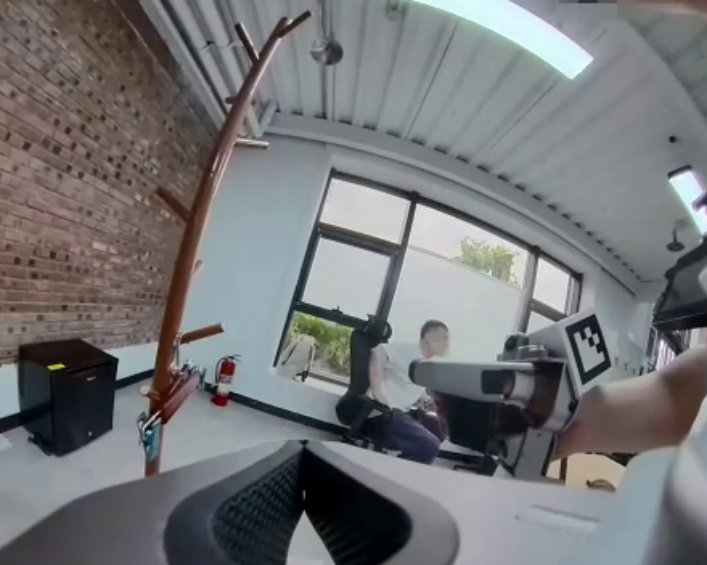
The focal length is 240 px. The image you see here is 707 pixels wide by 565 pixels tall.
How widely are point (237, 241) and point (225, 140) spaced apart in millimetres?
1905

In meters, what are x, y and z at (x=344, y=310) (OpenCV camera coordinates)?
(-0.084, 0.278, 2.418)

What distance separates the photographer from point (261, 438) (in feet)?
4.74

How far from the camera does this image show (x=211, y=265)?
6.596ft

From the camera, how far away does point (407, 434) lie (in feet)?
4.00

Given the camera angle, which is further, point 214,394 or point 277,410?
point 277,410

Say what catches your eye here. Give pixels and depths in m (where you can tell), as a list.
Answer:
- coat stand [196,235]: 0.352 m
- hanger [167,395]

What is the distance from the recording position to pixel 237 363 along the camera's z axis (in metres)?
1.93

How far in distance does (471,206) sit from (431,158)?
66.4 centimetres

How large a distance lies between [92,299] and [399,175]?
9.005 feet

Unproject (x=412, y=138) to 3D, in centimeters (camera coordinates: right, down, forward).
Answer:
(60.0, -138.9, 226.8)

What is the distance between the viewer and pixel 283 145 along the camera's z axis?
2262 millimetres

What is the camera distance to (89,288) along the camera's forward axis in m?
0.94

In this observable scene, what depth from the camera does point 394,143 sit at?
224.6 cm

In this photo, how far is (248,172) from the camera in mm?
2175

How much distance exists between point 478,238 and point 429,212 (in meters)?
0.62

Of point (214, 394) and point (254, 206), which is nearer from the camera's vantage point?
point (214, 394)

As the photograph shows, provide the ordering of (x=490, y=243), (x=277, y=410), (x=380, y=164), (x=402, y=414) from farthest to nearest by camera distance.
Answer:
1. (x=490, y=243)
2. (x=380, y=164)
3. (x=277, y=410)
4. (x=402, y=414)
